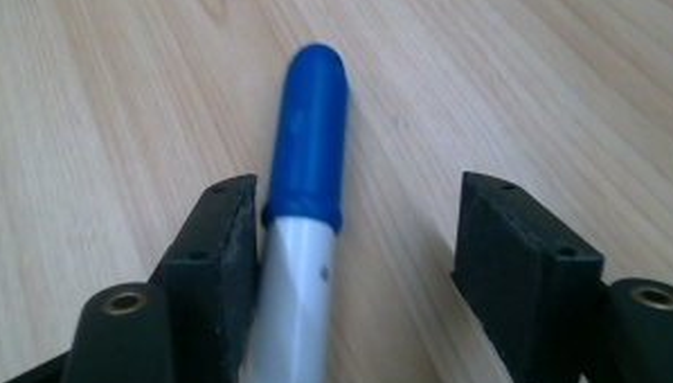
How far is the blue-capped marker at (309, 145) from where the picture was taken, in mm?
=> about 100 mm
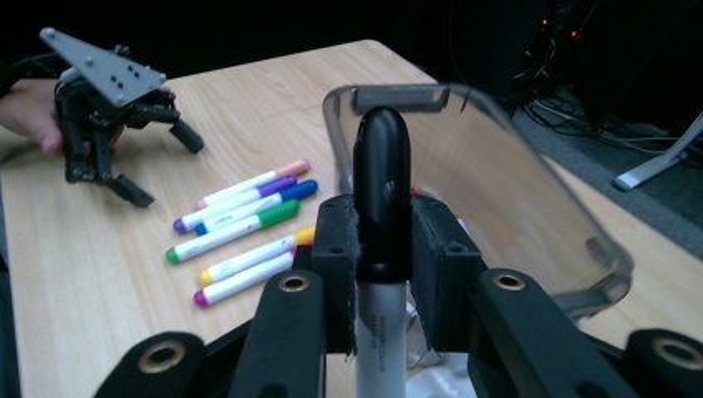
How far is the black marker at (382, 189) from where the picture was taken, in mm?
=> about 98 mm
